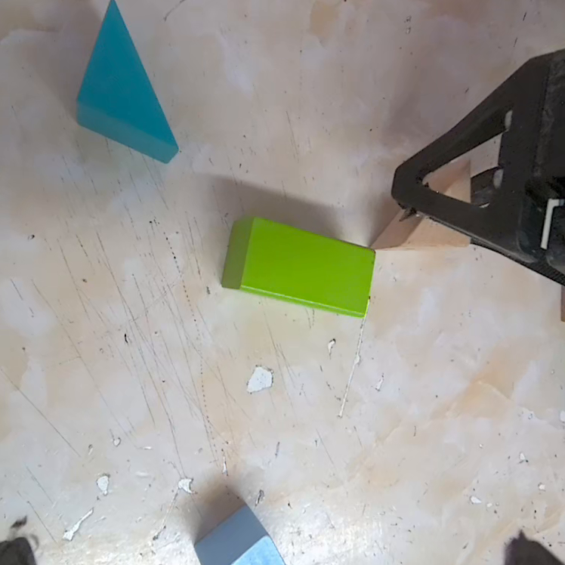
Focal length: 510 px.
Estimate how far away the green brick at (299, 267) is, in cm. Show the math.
True size ≈ 2.9 cm
Edges: (291, 303), (308, 231)
Size in pixels = √((308 − 291)² + (303 − 231)²) = 74 px
Depth = focal length × true size ÷ size in pixels = 510 × 2.9 ÷ 74 = 20.0 cm
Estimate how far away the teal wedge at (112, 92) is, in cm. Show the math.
True size ≈ 2.8 cm
Edges: (77, 108), (148, 77)
Size in pixels = √((148 − 77)² + (108 − 77)²) = 77 px
Depth = focal length × true size ÷ size in pixels = 510 × 2.8 ÷ 77 = 18.5 cm
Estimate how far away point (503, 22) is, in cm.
28.7
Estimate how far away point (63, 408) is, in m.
0.210
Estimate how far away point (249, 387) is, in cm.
23.8
